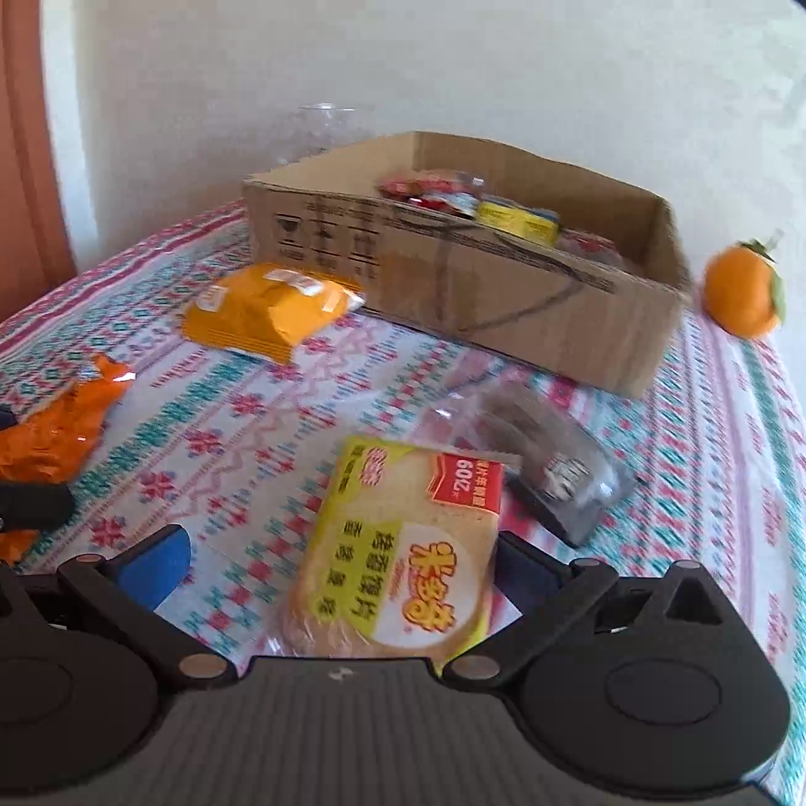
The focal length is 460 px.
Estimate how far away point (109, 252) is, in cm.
84.4
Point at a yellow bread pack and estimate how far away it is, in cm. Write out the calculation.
Location: (400, 558)
Endpoints: (307, 543), (494, 560)
Span in the image = sqrt((494 - 307)**2 + (560 - 543)**2) = 188 px
Real span ~ 5.7 cm
Depth = focal length * real span / span in the image = 460 * 5.7 / 188 = 13.9 cm
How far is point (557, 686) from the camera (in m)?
0.05
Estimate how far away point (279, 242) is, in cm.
25.7
